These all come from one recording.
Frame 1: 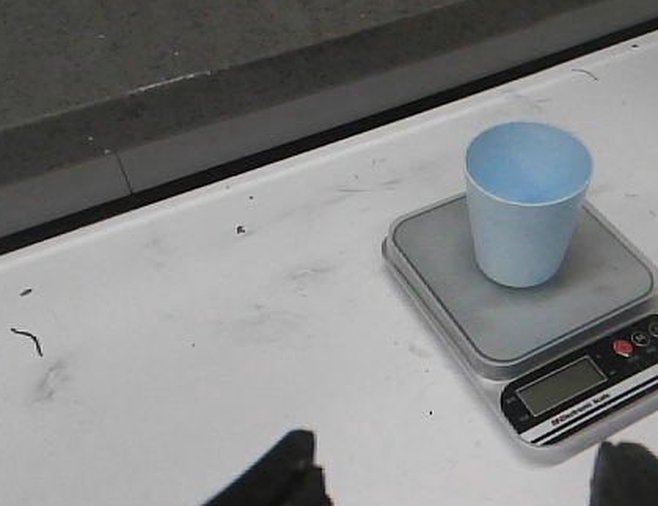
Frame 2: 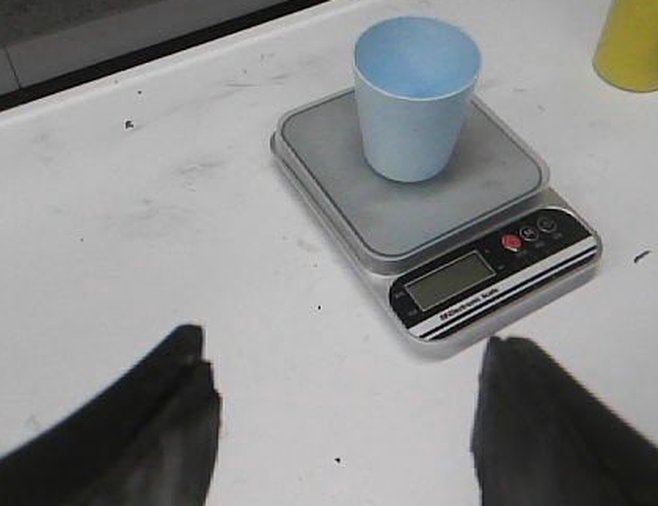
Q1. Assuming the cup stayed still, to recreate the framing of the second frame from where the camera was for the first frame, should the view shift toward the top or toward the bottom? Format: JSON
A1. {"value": "toward the bottom"}

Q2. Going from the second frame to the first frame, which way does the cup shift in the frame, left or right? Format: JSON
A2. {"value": "right"}

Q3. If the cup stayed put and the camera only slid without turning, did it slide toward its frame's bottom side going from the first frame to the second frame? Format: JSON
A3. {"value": "yes"}

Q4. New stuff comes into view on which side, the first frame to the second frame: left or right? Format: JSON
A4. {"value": "right"}

